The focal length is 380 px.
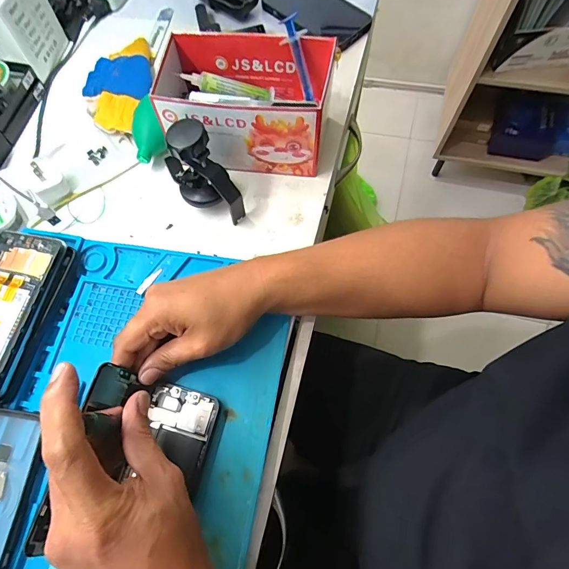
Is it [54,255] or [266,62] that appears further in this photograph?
[266,62]

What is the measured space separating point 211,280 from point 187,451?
0.503 ft

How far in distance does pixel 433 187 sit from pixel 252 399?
122.7cm

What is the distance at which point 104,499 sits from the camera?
18.9 centimetres

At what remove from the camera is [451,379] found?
53.6 cm

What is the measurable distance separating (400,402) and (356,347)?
10.6cm

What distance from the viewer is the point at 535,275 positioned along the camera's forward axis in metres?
0.32

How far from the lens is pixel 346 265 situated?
34.2 centimetres

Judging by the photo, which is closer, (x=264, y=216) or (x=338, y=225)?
(x=264, y=216)

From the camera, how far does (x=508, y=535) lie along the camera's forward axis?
231 millimetres

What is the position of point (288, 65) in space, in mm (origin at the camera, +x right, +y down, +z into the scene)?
(2, -234, 428)

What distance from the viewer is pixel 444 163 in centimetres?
128.1

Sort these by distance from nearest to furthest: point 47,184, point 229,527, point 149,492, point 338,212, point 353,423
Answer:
1. point 149,492
2. point 229,527
3. point 47,184
4. point 353,423
5. point 338,212

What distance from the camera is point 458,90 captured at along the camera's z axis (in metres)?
1.30

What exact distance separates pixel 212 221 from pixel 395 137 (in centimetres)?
118.8

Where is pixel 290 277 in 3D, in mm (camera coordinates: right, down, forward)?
(4, -5, 326)

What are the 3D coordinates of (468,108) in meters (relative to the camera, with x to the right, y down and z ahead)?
(0.500, -0.477, 1.125)

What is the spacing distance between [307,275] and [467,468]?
18.8cm

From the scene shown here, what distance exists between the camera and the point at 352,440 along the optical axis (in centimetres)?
48.4

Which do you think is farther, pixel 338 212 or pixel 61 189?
pixel 338 212

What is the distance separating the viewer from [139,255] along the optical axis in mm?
405

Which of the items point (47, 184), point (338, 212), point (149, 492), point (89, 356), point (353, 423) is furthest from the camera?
point (338, 212)

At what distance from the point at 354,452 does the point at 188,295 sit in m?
0.32
